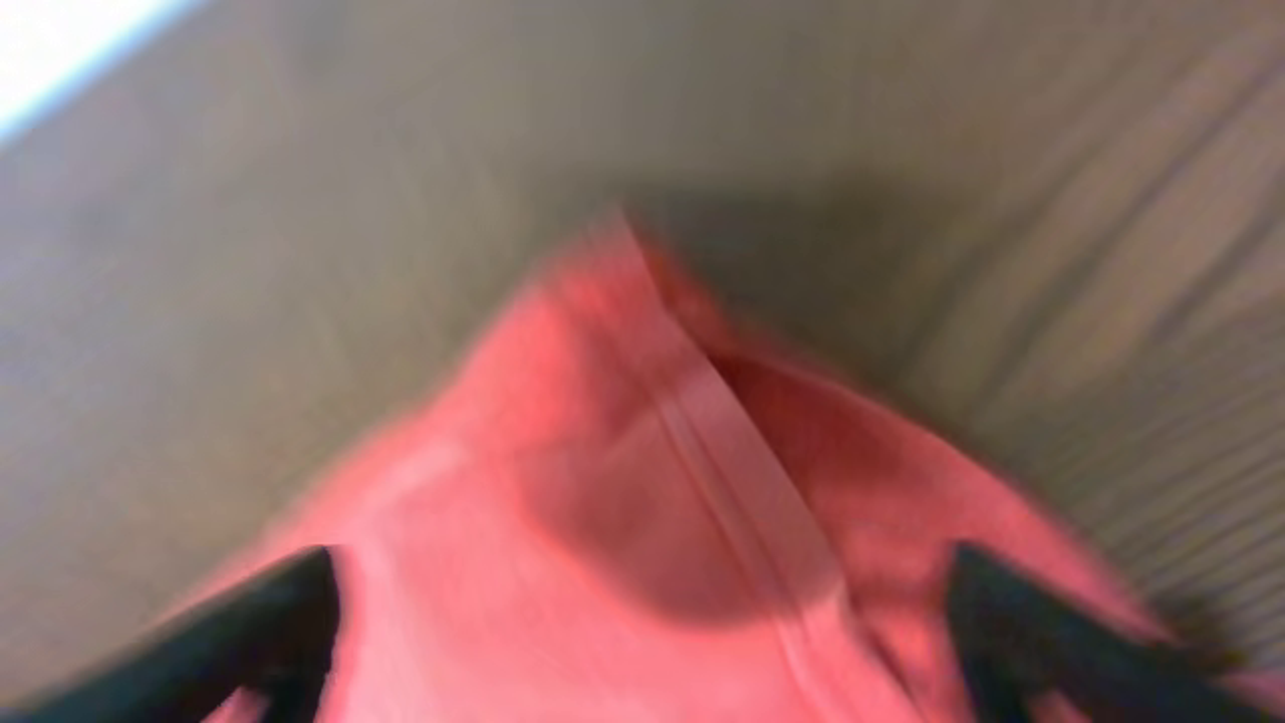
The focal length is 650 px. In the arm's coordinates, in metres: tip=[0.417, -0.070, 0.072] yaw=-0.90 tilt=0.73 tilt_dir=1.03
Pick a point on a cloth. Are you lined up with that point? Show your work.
Cloth: at (645, 533)
Spot straight below the gripper: (724, 567)
Gap right in the picture ≈ -0.020 m
Gap up in the picture ≈ 0.008 m
Picture right, in the arm's axes = (cos(yaw), sin(yaw)) = (cos(-0.90), sin(-0.90)) = (0.622, -0.783)
Picture up, in the arm's axes = (-sin(yaw), cos(yaw)) = (0.783, 0.622)
Move = gap right × picture right + gap up × picture up = -0.020 × (0.622, -0.783) + 0.008 × (0.783, 0.622) = (-0.006, 0.021) m
Target = tip + move = (0.417, -0.070) + (-0.006, 0.021) = (0.411, -0.049) m
Length of the move = √((-0.006)² + 0.021²) = 0.022 m
Lined up (within 0.02 m)? 0.022 ≥ 0.02, so no
